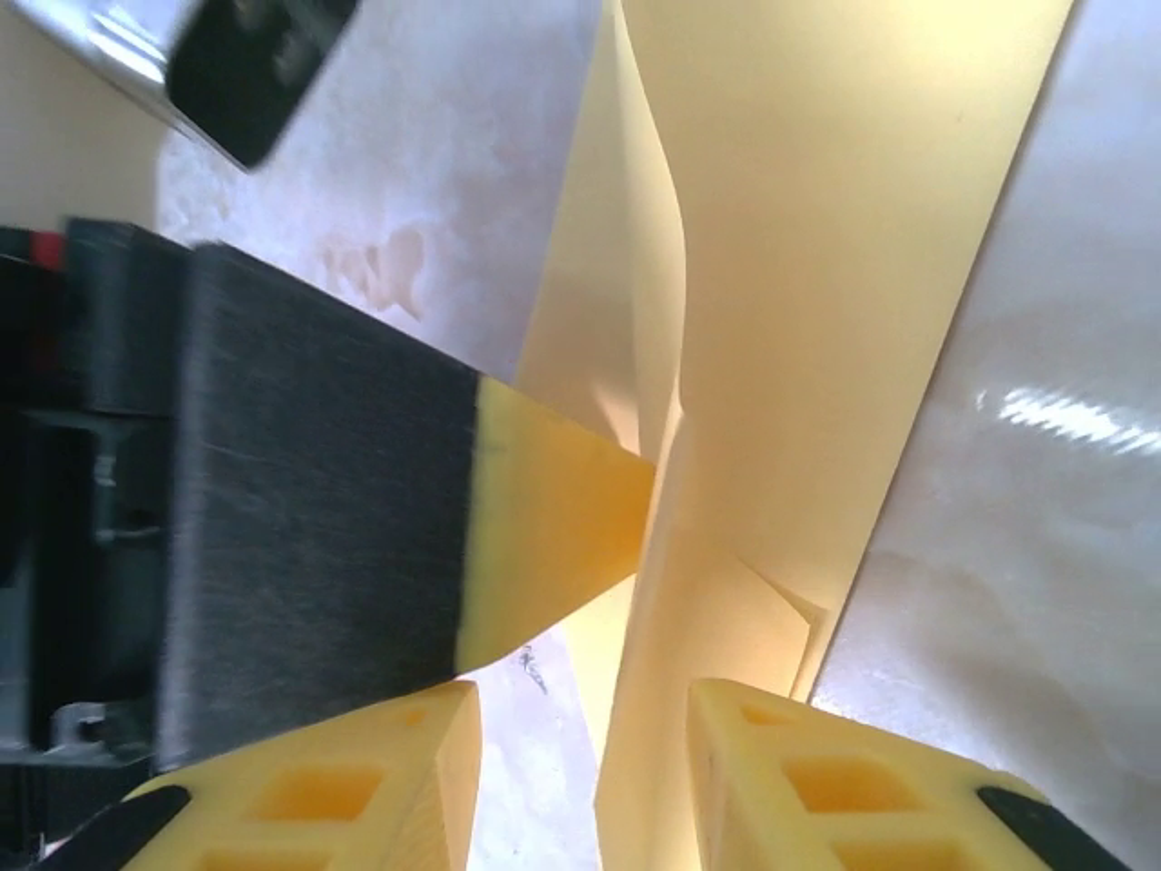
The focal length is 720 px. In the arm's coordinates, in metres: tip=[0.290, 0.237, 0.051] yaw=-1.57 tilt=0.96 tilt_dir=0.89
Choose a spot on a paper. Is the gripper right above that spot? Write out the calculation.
Paper: pixel (817, 273)
Going straight down, the gripper lands at: (768, 664)
Offset right in the image ≈ 0.013 m
Offset up in the image ≈ 0.065 m
Image right, in the arm's axes = (cos(yaw), sin(yaw)) = (cos(-1.57), sin(-1.57)) = (0.001, -1.000)
Image up, in the arm's axes = (-sin(yaw), cos(yaw)) = (1.000, 0.001)
Move = offset right * image right + offset up * image up = 0.013 * (0.001, -1.000) + 0.065 * (1.000, 0.001) = (0.065, -0.013) m
Goal = tip + move = (0.290, 0.237) + (0.065, -0.013) = (0.355, 0.224) m
Distance to move = sqrt(0.065^2 + (-0.013)^2) = 0.066 m
Lined up (within 0.02 m)? 0.066 >= 0.02, so no
